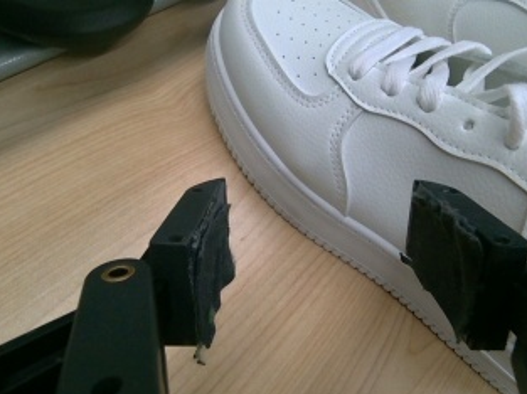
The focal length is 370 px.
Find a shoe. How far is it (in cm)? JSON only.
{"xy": [349, 118], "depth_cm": 15.2}
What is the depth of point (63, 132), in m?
0.18
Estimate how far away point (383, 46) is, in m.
0.16
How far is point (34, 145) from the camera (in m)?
0.17
